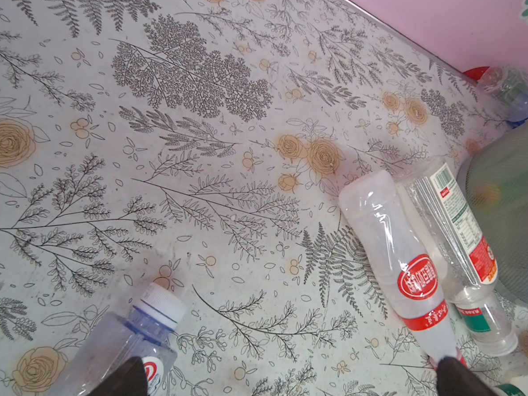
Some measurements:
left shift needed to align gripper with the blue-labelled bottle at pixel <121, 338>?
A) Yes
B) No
A
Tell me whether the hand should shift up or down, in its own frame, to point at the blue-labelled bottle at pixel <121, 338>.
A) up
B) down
B
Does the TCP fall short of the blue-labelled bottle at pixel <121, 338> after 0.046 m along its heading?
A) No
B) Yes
B
